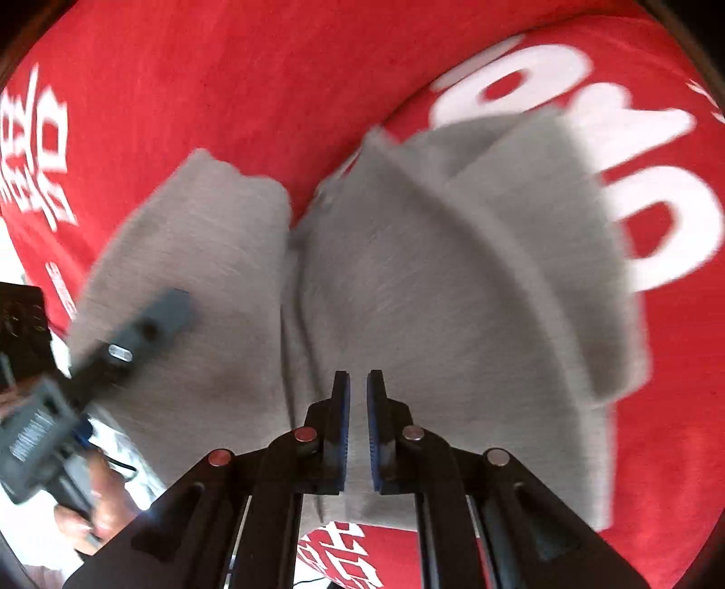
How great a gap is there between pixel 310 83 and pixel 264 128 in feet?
0.169

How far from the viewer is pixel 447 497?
0.048m

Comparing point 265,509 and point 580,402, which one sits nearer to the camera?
point 265,509

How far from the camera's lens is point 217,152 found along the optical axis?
0.592 ft

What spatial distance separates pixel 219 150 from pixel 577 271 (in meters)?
0.256

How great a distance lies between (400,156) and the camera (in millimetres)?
160

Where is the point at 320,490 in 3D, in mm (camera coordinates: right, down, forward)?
(-9, 48, 62)

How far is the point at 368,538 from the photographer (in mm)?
194

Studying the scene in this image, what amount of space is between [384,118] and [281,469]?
266 mm

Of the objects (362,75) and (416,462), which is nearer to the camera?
(416,462)

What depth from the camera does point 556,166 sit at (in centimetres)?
10.6

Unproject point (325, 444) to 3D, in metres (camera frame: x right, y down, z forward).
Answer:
(-0.008, 0.039, 0.072)

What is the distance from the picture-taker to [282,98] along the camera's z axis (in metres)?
0.154

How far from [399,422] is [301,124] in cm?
21.5

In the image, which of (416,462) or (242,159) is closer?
(416,462)

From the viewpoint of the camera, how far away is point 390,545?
0.172 m

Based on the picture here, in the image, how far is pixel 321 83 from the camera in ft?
0.491

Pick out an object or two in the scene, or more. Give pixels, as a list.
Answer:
- garment (453, 281)
